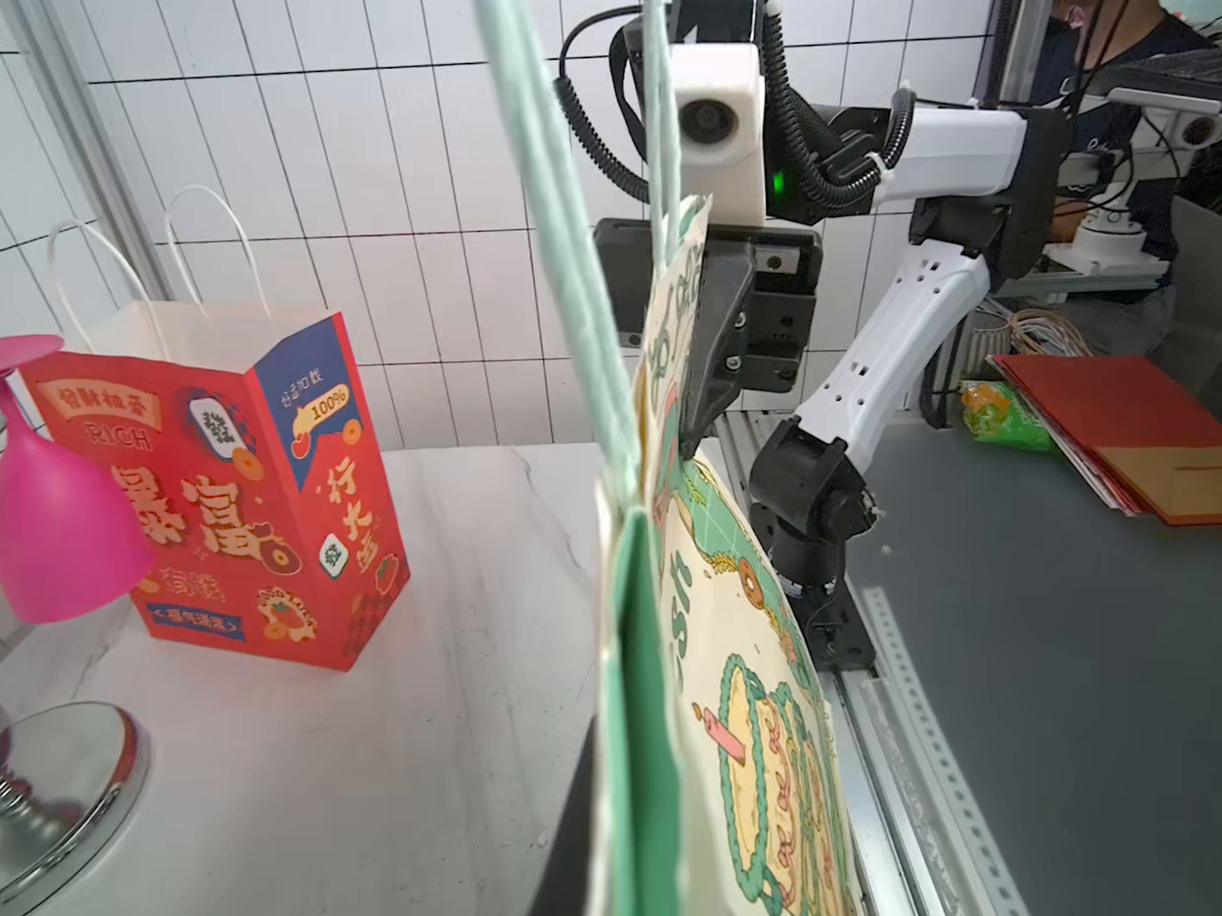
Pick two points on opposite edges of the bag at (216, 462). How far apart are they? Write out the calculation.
True size ≈ 29.2 cm
Opposite edges: (179, 641), (250, 306)
Size in pixels = √((250 - 179)² + (641 - 306)²) = 342 px
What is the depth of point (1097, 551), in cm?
56.7
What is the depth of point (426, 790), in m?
0.411
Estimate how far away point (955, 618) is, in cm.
51.3
